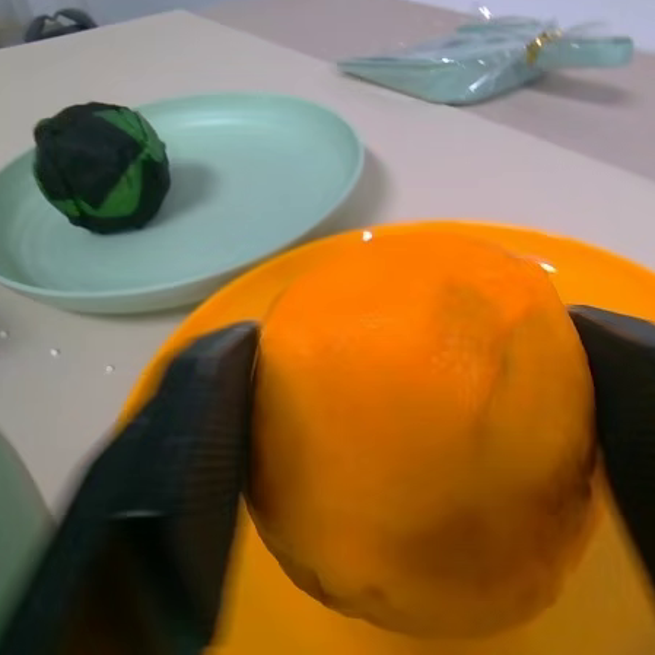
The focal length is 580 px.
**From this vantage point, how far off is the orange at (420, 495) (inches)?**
2.9

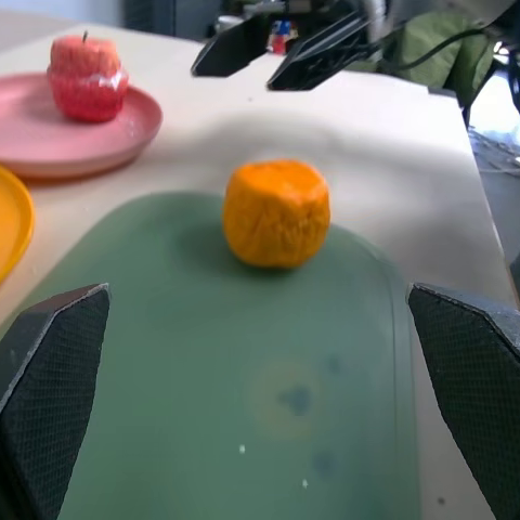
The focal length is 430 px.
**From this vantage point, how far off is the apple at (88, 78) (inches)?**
14.8

